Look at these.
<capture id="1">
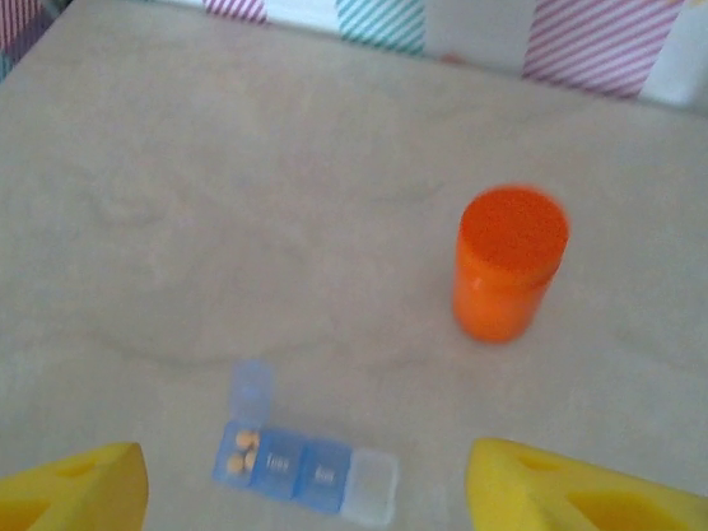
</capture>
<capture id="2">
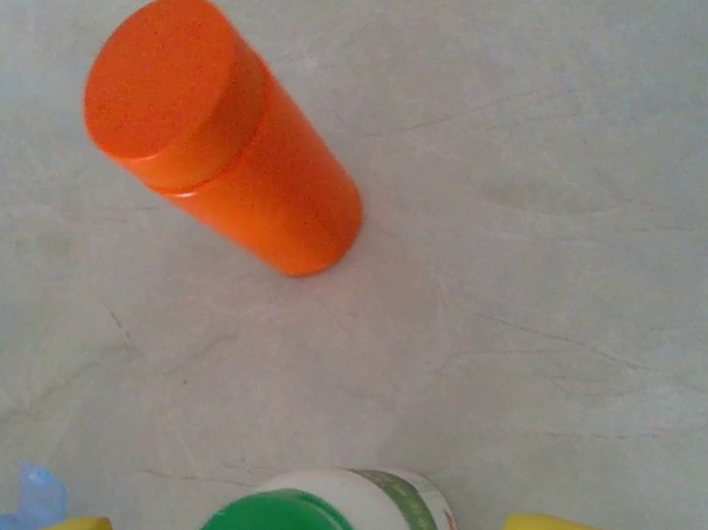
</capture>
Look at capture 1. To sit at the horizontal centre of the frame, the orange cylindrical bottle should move left.
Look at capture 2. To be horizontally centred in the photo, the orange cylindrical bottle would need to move right.
